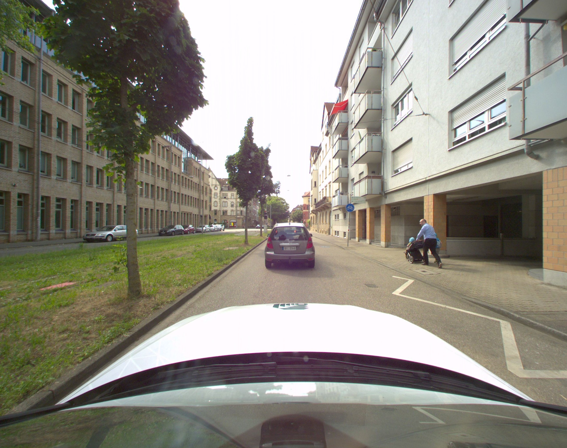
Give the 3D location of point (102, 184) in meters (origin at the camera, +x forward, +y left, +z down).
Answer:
(22.74, 19.86, -4.07)

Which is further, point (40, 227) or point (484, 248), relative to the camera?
point (40, 227)

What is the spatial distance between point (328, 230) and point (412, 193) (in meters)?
21.6

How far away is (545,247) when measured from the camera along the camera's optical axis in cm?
527

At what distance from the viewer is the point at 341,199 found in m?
21.8

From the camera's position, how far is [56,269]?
637 cm

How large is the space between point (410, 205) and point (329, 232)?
18.5 metres

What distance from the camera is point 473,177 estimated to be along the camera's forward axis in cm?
730

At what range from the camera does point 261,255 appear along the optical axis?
34.9 ft

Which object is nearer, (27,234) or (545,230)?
(545,230)

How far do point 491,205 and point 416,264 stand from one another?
34.7 feet

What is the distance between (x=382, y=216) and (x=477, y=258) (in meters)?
5.97

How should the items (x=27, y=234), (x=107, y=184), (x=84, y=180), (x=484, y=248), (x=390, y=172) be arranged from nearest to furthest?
(x=484, y=248), (x=390, y=172), (x=27, y=234), (x=84, y=180), (x=107, y=184)

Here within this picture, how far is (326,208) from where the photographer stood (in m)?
32.9

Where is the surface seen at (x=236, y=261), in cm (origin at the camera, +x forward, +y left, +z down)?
(878, 210, 156)

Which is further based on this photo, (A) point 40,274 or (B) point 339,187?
(B) point 339,187

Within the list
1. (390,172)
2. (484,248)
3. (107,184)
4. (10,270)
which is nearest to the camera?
(10,270)

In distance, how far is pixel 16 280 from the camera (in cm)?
533

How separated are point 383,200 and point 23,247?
924 inches

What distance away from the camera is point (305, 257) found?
7069mm

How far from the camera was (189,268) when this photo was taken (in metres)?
6.76

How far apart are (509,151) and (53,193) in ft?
93.7

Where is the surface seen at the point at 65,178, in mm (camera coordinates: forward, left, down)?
(19029, 19869, -3895)
